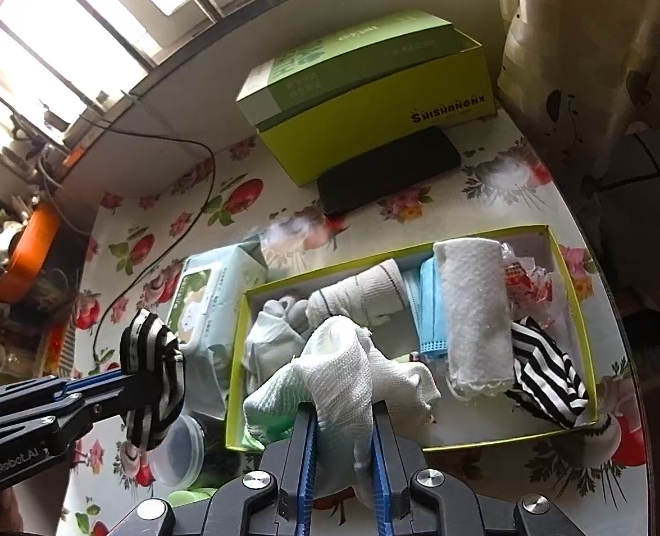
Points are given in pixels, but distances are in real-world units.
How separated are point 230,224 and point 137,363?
0.34 metres

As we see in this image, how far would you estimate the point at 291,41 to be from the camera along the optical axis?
42.9 cm

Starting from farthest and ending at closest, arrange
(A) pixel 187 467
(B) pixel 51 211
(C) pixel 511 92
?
(B) pixel 51 211
(C) pixel 511 92
(A) pixel 187 467

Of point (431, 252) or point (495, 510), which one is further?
point (431, 252)

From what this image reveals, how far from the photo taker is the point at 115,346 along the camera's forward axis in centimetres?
47.7

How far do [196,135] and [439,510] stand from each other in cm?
64.0

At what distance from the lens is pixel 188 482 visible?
22.6cm

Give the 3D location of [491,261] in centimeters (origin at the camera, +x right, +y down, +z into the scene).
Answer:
(10.6, -0.7, 21.1)

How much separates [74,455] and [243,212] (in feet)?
1.67

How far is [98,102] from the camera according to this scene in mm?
481

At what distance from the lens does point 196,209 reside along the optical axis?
550mm

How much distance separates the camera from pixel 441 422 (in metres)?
0.22

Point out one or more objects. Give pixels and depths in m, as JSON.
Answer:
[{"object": "rolled white towel", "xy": [474, 312], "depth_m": 0.200}, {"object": "round plastic tub", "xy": [179, 450], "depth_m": 0.247}]

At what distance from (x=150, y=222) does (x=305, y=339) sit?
1.642 ft

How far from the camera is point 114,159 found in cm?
57.0

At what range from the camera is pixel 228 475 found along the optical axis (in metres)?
0.27

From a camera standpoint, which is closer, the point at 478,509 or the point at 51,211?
the point at 478,509

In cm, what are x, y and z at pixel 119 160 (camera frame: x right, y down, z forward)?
(-41.4, -22.9, 57.4)
